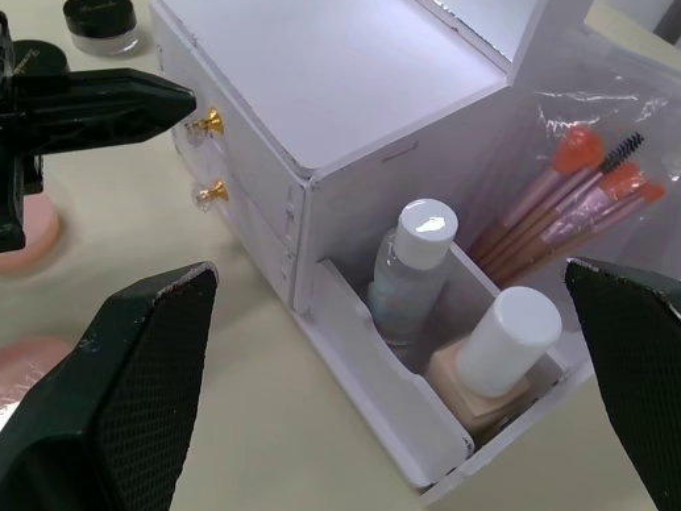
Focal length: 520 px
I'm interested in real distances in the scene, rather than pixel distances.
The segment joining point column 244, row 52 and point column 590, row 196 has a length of 18.6 cm.
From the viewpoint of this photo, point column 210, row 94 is 23.8 cm away.
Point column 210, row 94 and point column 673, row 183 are 22.9 cm apart.
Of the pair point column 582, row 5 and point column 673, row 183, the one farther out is point column 673, row 183.
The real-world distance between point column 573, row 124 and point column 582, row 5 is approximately 6.3 cm.
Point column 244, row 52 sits 23.8 cm from the camera.
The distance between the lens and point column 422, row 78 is 23.9 cm.
